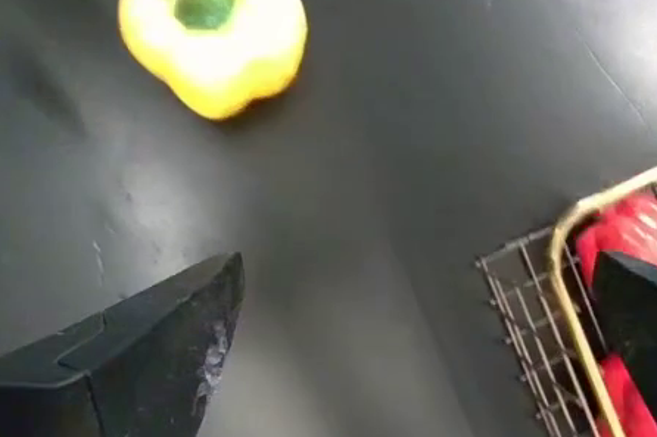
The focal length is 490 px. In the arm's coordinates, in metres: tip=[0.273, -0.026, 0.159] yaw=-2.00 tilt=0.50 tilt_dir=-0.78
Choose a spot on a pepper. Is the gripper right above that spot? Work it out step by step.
Pepper: pixel (215, 22)
Going straight down, the gripper lands at: (352, 263)
Gap right in the picture ≈ -0.068 m
Gap up in the picture ≈ 0.104 m
Picture right, in the arm's axes = (cos(yaw), sin(yaw)) = (cos(-2.00), sin(-2.00)) = (-0.416, -0.909)
Picture up, in the arm's axes = (-sin(yaw), cos(yaw)) = (0.909, -0.416)
Move = gap right × picture right + gap up × picture up = -0.068 × (-0.416, -0.909) + 0.104 × (0.909, -0.416) = (0.123, 0.019) m
Goal = tip + move = (0.273, -0.026) + (0.123, 0.019) = (0.396, -0.007) m
Distance to move = √(0.123² + 0.019²) = 0.124 m
Lined up (within 0.02 m)? 0.124 ≥ 0.02, so no
